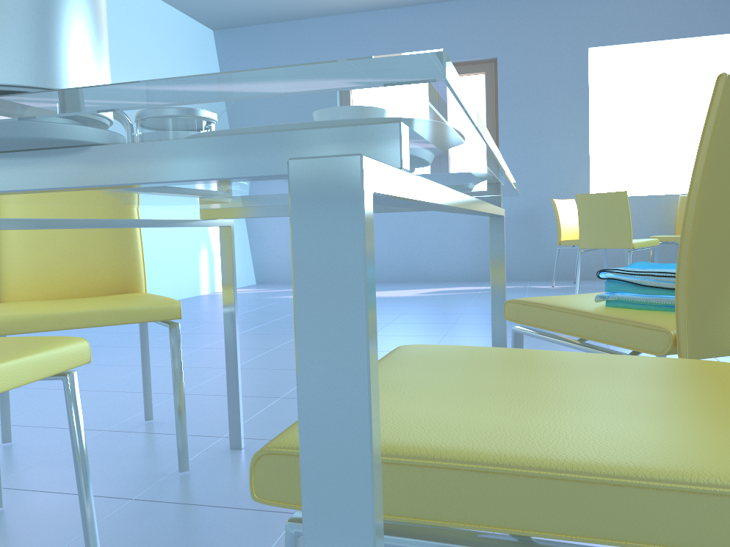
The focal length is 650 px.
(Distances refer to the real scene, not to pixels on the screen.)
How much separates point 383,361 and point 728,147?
20.8 inches

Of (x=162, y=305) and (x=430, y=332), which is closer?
(x=162, y=305)

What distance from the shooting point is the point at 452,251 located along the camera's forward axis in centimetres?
594

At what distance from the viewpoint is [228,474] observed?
1412 mm

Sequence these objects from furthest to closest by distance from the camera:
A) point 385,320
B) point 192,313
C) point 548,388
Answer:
point 192,313 > point 385,320 > point 548,388

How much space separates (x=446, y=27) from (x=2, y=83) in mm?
5897

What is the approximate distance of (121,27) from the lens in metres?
4.86

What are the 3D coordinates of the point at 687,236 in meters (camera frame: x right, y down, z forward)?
(0.43, -0.05, 0.86)

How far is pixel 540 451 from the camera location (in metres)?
0.41

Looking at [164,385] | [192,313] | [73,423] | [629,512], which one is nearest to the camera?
[629,512]

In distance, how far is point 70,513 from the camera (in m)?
1.24

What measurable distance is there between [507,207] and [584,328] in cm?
488

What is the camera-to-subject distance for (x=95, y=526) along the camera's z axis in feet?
3.16

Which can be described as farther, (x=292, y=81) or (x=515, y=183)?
(x=515, y=183)

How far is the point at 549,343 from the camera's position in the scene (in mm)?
2810

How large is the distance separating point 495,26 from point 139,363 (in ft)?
14.6

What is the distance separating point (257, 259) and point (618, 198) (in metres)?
3.54

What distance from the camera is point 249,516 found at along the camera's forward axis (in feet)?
3.94

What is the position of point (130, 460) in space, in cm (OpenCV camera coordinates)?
(-55, 44, 152)

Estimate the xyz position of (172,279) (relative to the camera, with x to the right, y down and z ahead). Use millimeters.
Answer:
(-1513, 46, 5125)

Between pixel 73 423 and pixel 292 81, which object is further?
pixel 73 423

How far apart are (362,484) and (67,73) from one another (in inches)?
11.5

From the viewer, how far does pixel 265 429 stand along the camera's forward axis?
5.65ft
